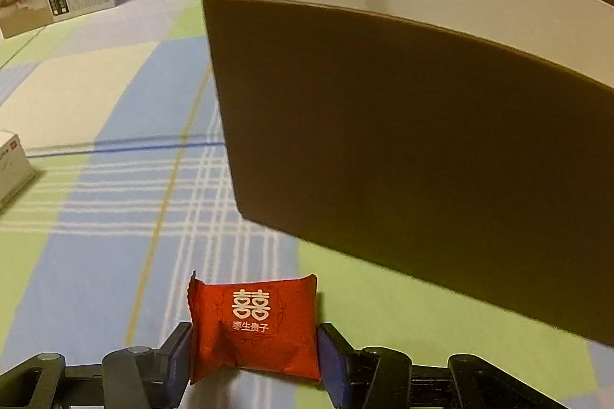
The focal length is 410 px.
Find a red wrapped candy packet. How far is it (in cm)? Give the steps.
Position in the image: (253, 326)
Opposite edges: (254, 282), (254, 370)
Apparent size = 370 - 282 = 88 px
True size ≈ 3.1 cm
Depth = focal length * true size / apparent size = 410 * 3.1 / 88 = 14.4 cm
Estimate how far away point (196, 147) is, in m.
0.263
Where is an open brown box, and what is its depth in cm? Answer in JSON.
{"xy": [447, 141], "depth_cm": 12.5}
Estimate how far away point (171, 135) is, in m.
0.274
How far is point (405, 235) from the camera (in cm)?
16.8
